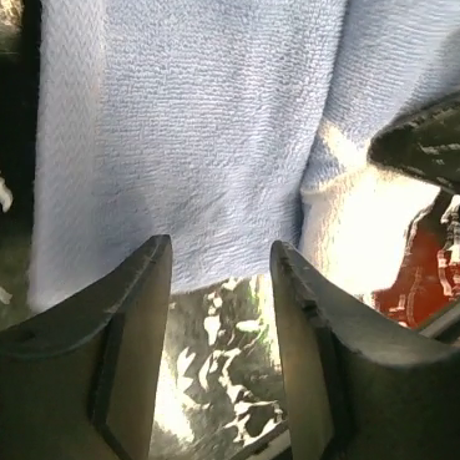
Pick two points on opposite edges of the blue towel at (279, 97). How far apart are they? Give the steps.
Actual size: about 12.0 cm
Edge pixels: (41, 97), (425, 97)
Size in the image = 425 - 41 = 384 px
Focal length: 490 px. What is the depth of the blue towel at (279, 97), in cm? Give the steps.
Depth = focal length * actual size / size in the image = 490 * 12.0 / 384 = 15.3 cm
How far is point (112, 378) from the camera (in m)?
0.076
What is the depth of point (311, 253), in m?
0.187
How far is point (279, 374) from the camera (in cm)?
24.4
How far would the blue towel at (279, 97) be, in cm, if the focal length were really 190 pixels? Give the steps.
Depth = focal length * actual size / size in the image = 190 * 12.0 / 384 = 5.9 cm
